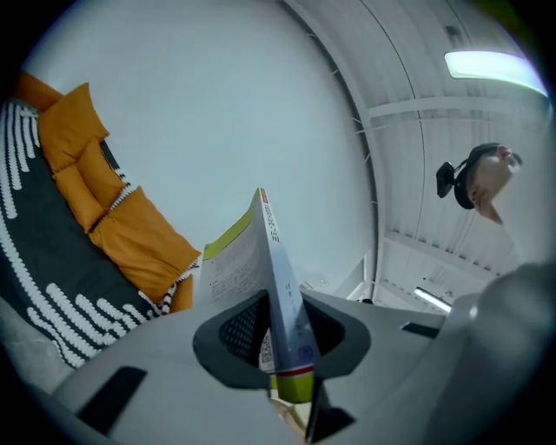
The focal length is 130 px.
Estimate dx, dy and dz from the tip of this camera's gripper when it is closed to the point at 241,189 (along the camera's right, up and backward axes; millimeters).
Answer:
(-263, 315, -826)

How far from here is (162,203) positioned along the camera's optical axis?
684 millimetres

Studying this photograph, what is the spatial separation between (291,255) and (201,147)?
1.224 m

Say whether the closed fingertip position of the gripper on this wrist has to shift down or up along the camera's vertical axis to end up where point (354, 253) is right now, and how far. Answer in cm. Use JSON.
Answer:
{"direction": "down", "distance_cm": 45.3}

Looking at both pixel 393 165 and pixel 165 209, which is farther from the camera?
pixel 393 165

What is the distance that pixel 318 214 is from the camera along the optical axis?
1.384 m

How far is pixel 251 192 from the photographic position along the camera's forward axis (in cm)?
97.7

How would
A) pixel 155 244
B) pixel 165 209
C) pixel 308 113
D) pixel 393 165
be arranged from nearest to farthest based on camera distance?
pixel 155 244 < pixel 165 209 < pixel 308 113 < pixel 393 165

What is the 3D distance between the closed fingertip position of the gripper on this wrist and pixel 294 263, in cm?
133.4

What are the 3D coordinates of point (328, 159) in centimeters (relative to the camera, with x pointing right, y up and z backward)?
(57.2, 70.5, -128.1)

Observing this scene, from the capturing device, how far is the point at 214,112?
0.700 m

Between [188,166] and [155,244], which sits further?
[188,166]

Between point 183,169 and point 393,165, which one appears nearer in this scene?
point 183,169

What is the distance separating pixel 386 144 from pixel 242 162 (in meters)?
1.749

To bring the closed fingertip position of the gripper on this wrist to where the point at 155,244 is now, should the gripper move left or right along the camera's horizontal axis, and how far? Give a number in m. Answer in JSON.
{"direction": "left", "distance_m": 0.641}

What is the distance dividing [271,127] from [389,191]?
1932 millimetres

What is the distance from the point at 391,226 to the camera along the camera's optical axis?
1952 millimetres

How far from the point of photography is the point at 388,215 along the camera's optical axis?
1.885 meters

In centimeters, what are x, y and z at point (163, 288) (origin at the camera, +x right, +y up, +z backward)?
(-61.8, -35.2, -54.3)

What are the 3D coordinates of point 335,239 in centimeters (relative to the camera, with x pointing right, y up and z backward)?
(80.0, -20.6, -166.2)

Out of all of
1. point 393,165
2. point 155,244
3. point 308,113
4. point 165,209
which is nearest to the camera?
point 155,244

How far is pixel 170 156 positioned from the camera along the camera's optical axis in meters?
0.644

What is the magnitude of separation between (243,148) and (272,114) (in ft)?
1.357

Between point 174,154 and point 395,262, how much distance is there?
3988mm

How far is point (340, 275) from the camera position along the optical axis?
200.4 centimetres

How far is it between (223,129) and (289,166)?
604mm

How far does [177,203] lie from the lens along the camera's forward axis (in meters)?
0.736
